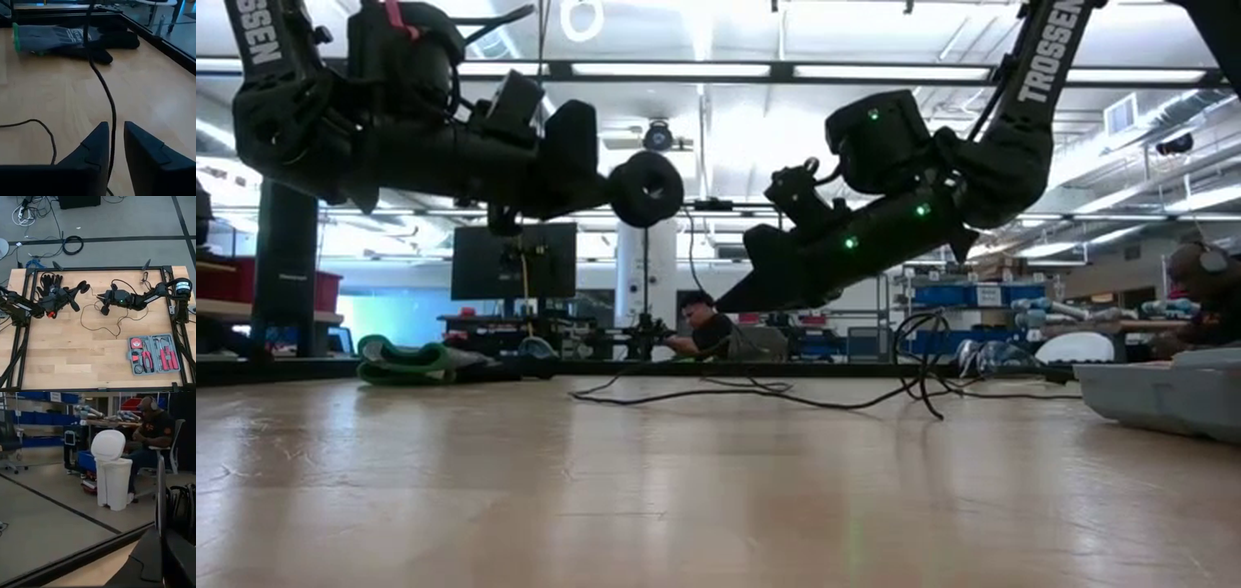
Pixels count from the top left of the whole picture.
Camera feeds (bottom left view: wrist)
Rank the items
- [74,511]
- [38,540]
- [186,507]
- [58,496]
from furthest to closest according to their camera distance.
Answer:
[58,496] → [74,511] → [38,540] → [186,507]

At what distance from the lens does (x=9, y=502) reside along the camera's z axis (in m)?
2.954

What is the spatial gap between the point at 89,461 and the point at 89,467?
9.1cm

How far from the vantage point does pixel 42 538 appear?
6.832ft

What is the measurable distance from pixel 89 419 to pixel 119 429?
53.0 cm

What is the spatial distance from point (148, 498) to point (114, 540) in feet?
9.452

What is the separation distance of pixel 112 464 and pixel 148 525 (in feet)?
7.047

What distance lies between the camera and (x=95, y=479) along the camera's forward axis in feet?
11.421

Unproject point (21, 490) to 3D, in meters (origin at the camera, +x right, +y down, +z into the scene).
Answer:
(-1.028, 0.010, 3.437)

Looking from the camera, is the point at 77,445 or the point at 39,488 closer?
the point at 39,488

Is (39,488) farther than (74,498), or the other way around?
(39,488)

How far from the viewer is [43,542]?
79.77 inches

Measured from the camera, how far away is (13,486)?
357.7 centimetres

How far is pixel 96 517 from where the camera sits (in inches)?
100.08

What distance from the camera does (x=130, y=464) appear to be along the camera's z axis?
104.43 inches

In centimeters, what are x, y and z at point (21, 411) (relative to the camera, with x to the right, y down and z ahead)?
(-159.1, -167.8, 538.2)

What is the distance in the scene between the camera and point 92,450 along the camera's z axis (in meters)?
2.785
